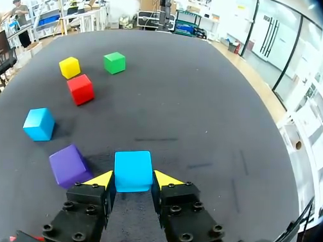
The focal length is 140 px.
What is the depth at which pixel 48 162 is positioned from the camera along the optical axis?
10.8 cm

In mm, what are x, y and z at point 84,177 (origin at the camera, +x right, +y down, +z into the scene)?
(-66, 50, 97)

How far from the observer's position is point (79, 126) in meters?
0.148

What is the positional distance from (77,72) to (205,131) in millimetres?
248

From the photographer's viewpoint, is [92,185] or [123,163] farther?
[123,163]

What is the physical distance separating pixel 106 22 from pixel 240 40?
13.546 ft

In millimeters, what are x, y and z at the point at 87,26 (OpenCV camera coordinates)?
(-1389, -1967, 1953)

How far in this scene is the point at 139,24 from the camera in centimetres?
283.8

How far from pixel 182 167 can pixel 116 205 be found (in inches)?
3.14

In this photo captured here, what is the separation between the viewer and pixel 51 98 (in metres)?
0.167

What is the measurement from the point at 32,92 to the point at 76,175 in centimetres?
21.7

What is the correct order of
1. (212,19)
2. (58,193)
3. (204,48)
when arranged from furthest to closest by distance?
(212,19) → (204,48) → (58,193)

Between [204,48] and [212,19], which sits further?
[212,19]

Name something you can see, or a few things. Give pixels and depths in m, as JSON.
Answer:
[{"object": "purple cube", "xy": [71, 165], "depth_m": 0.091}, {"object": "blue cube", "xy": [133, 171], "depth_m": 0.098}]

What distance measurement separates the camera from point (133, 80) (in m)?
0.225

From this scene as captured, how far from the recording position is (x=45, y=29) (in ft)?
7.276

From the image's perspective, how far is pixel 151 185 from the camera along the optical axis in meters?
0.098

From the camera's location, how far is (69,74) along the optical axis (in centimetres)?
19.9
